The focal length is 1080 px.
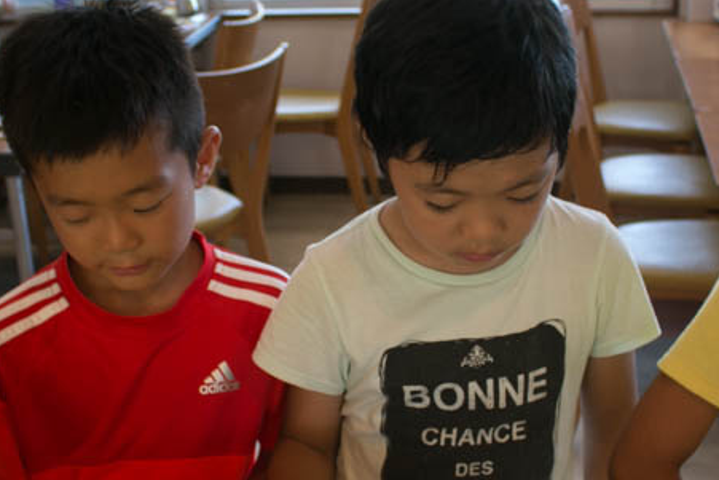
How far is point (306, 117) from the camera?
450 centimetres

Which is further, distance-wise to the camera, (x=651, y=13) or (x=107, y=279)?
(x=651, y=13)

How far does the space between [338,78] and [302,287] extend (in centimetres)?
409

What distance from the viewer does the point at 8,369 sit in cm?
116

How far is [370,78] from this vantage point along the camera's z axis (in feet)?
3.08

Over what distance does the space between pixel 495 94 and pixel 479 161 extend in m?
0.06

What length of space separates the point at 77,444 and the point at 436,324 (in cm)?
44

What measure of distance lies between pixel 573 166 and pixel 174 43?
1700mm

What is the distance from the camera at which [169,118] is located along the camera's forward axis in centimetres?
112

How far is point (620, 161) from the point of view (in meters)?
3.48

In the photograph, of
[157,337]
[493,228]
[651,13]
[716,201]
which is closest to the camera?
[493,228]

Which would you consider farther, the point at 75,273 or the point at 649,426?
the point at 75,273

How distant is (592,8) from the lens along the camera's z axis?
480cm

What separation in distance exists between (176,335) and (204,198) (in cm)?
231

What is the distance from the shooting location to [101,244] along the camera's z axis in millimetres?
1068

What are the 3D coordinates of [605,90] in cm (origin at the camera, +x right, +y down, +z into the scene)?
(105, -64, 467)

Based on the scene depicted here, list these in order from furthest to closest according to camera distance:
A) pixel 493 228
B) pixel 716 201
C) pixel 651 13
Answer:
pixel 651 13, pixel 716 201, pixel 493 228

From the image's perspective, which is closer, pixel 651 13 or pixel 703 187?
pixel 703 187

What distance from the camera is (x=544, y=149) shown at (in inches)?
36.4

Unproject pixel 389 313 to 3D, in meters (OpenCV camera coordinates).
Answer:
(0.03, 0.07, 1.03)

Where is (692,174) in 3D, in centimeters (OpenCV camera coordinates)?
(102, -20, 331)

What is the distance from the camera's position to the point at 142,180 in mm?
1082

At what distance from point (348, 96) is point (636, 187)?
1463mm
